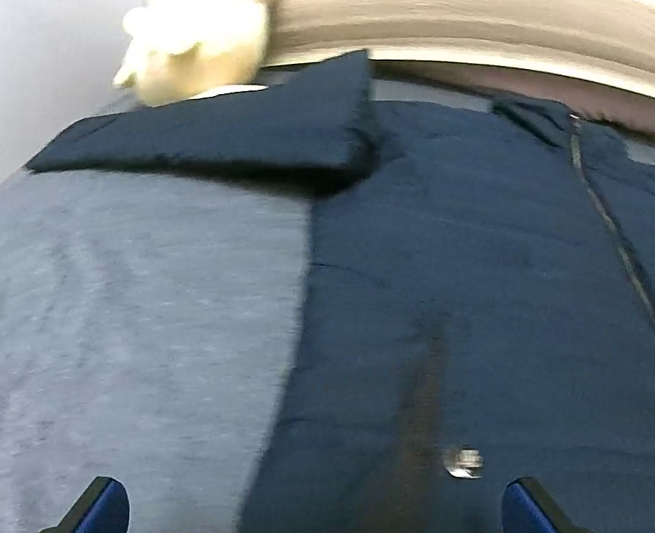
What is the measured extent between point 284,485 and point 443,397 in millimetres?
69

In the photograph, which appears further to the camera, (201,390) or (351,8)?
(351,8)

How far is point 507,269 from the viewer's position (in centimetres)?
22.7

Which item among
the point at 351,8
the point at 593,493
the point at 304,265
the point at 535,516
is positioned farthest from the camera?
the point at 351,8

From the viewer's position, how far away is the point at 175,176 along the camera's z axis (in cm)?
32.5

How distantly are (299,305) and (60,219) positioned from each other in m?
0.21

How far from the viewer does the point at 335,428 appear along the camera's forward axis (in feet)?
0.48

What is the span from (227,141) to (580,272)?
0.819 ft

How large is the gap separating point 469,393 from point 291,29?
56.7 centimetres

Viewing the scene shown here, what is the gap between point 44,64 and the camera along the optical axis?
884 mm

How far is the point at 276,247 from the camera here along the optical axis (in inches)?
9.97

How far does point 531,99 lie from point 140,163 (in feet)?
1.28

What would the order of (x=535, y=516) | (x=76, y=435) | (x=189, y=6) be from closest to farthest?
(x=535, y=516), (x=76, y=435), (x=189, y=6)

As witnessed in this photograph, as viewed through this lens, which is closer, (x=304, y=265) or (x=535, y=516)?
(x=535, y=516)

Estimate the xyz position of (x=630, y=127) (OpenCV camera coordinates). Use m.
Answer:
(0.490, -0.254, 0.571)

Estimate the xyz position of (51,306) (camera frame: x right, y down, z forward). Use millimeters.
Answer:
(-156, 16, 213)

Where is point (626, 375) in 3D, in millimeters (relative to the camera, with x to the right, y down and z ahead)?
(144, 44, 169)

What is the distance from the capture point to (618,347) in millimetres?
184

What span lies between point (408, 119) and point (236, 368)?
29.6cm

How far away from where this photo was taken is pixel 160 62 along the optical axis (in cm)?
42.1

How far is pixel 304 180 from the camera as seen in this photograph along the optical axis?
0.29 m

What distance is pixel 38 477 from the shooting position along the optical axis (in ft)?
0.44

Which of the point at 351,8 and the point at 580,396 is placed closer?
the point at 580,396
